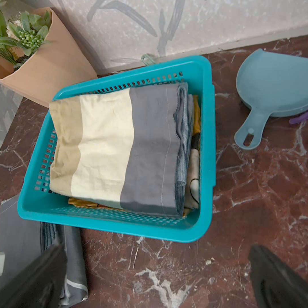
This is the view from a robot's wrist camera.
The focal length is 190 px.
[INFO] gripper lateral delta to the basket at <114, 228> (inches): left by 2.4
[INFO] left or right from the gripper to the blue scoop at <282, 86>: right
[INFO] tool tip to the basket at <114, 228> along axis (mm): 123
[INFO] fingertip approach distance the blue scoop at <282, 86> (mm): 292
